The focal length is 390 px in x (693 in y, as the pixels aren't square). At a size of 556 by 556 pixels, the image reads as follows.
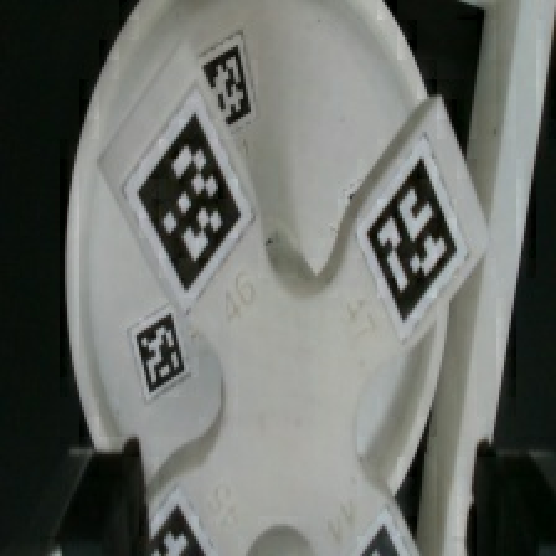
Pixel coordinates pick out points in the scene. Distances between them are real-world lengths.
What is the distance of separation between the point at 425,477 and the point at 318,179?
0.12 meters

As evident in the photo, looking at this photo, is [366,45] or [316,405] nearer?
[316,405]

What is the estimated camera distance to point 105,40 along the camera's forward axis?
19.8 cm

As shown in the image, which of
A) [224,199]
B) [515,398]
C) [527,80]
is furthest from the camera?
[515,398]

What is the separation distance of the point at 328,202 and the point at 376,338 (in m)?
0.11

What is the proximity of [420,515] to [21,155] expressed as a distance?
24.9 centimetres

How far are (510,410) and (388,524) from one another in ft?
0.55

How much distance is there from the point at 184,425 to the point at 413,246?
0.15m

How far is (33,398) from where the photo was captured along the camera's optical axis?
21.4 cm

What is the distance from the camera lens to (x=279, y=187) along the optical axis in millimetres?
214

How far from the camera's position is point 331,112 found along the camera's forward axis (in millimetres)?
212

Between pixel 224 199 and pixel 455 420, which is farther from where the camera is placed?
pixel 455 420

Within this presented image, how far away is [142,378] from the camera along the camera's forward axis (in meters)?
0.22

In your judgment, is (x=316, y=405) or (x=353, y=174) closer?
(x=316, y=405)

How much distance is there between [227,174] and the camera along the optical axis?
10.1 cm

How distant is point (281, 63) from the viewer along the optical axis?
0.676 ft

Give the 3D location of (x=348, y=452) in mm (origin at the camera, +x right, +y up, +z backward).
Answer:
(20, -29, -115)

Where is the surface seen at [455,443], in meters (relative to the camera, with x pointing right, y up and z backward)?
(0.095, -0.052, -0.216)

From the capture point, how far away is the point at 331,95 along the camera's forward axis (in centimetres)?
21.1

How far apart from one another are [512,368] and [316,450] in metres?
0.19

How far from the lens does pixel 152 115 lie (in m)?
0.10

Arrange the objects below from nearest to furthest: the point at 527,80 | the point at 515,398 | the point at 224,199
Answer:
the point at 224,199, the point at 527,80, the point at 515,398

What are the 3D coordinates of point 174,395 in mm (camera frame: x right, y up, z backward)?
(-60, -38, -219)
